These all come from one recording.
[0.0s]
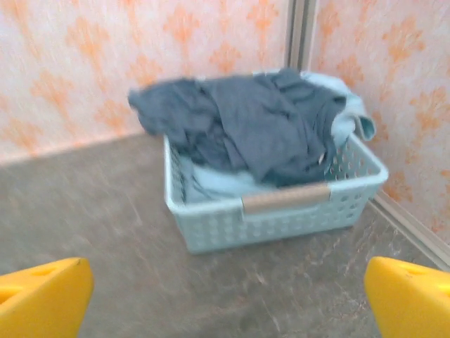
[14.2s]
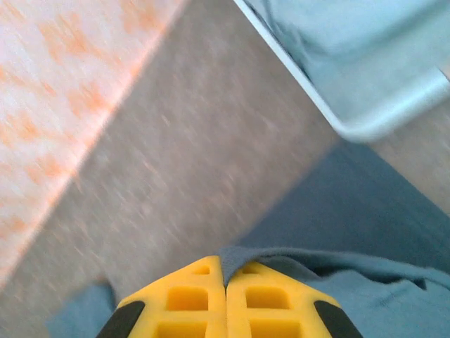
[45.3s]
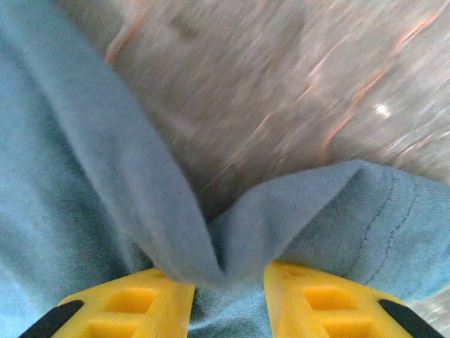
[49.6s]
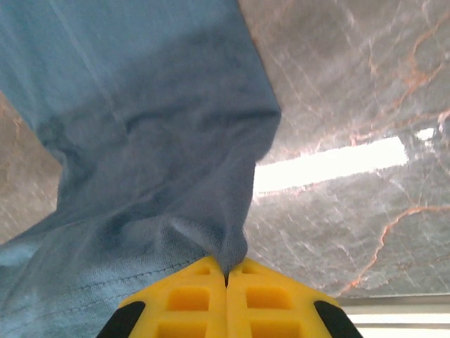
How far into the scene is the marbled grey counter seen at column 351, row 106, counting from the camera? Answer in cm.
It's 16.8 cm away.

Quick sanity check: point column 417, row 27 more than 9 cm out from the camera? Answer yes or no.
yes

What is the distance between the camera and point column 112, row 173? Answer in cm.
I'd say 23.9 cm.

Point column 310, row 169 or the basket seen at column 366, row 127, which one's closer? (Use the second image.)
The basket seen at column 366, row 127 is closest.

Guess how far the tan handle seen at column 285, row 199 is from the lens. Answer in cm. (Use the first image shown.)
23.9 cm from the camera.

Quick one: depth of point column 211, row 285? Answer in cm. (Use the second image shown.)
Estimated at 7.1 cm.

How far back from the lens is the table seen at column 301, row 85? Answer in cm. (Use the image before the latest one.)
About 6.4 cm.

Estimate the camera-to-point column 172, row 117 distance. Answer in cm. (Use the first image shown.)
Depth: 33.5 cm.

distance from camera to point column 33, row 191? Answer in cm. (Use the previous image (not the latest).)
Looks like 7.3 cm.

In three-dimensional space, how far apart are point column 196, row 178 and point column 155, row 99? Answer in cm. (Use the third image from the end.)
It's about 12.9 cm.

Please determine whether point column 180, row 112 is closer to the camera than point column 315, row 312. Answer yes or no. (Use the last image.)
no

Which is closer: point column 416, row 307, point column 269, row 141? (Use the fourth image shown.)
Point column 269, row 141 is nearer.

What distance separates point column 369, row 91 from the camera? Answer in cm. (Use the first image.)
That's 39.8 cm.

